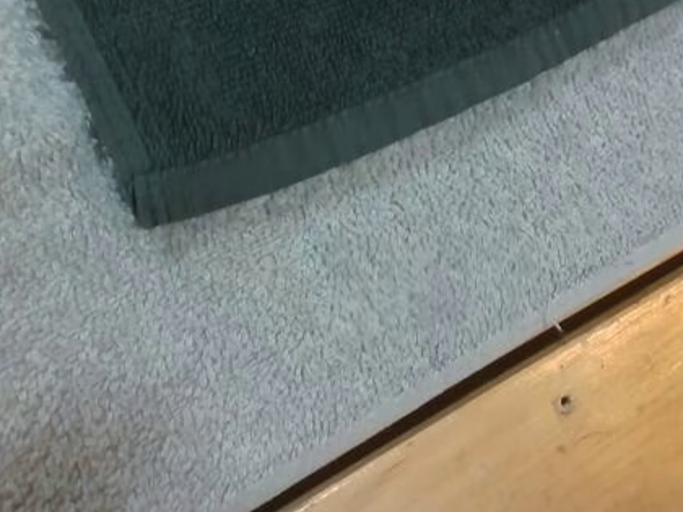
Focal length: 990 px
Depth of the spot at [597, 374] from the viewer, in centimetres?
28.8 centimetres
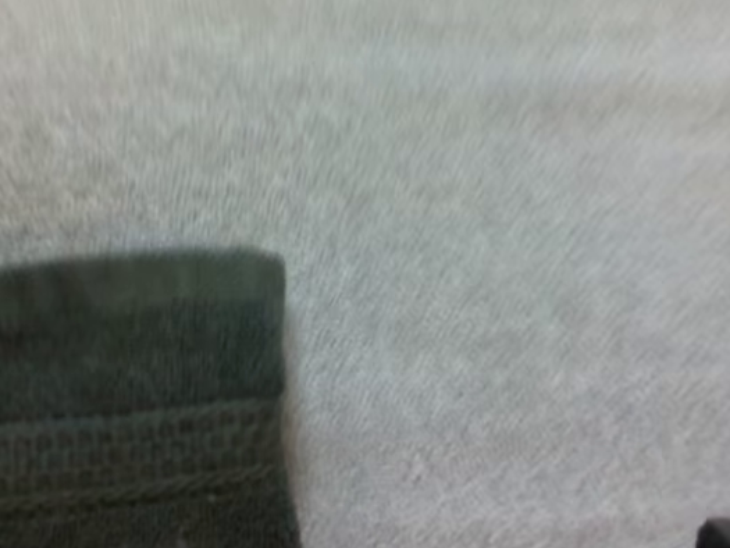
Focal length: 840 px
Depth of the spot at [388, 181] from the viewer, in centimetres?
27.3 centimetres
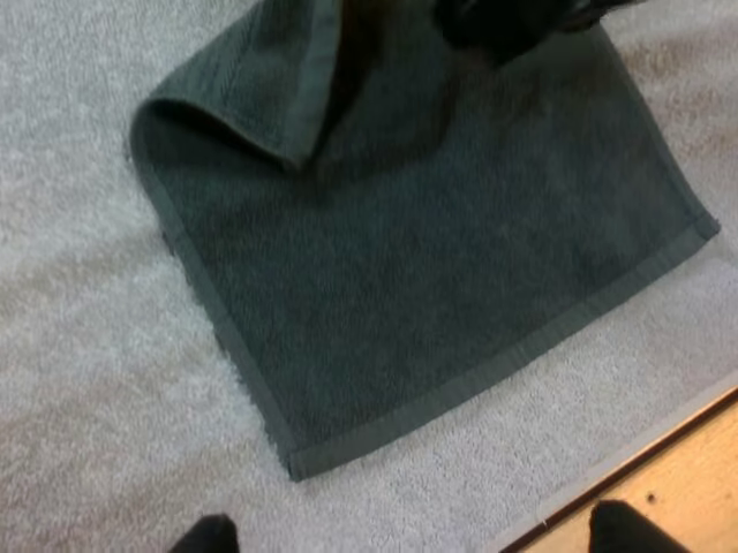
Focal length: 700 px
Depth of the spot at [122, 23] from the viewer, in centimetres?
32.7 centimetres
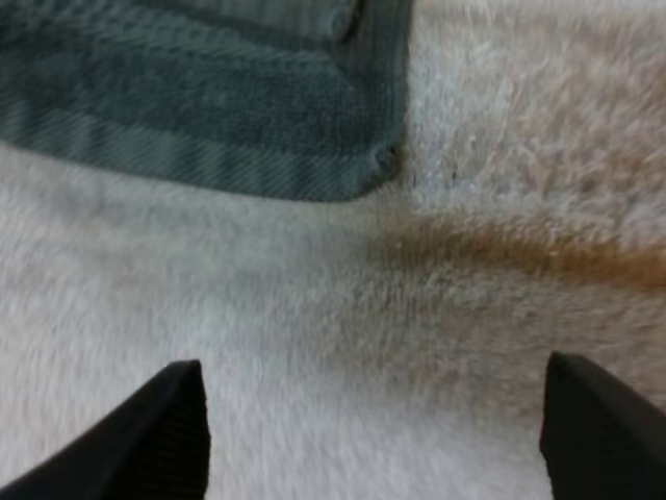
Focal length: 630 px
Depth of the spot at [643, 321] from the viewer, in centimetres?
19.9 centimetres
